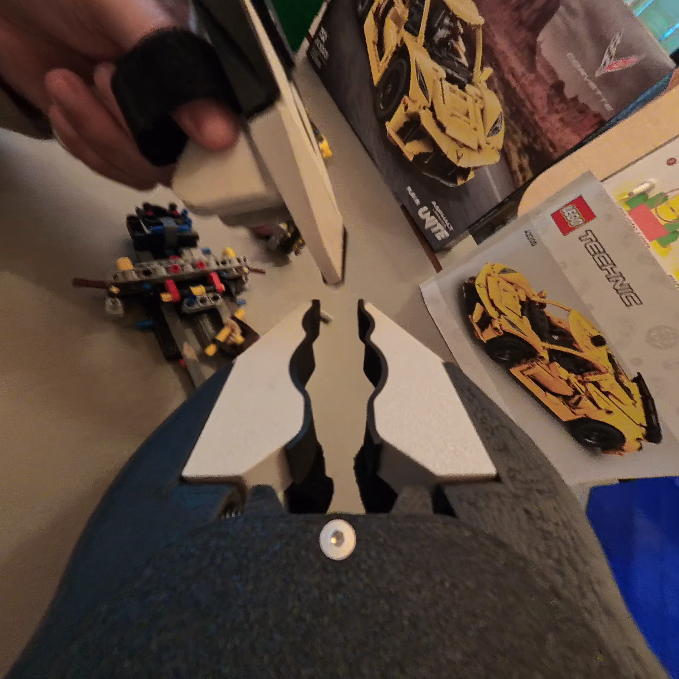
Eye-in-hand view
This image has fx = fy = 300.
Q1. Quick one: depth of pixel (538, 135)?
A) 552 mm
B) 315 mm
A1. B)

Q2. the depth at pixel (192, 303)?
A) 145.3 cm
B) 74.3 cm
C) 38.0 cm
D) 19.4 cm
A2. D)

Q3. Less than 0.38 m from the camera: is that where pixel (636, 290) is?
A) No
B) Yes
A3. B)

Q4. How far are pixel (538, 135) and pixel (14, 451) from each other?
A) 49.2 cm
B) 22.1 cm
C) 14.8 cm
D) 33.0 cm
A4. A)

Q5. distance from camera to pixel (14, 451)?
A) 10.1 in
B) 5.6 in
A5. B)

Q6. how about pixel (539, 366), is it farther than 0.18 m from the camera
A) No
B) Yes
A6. B)

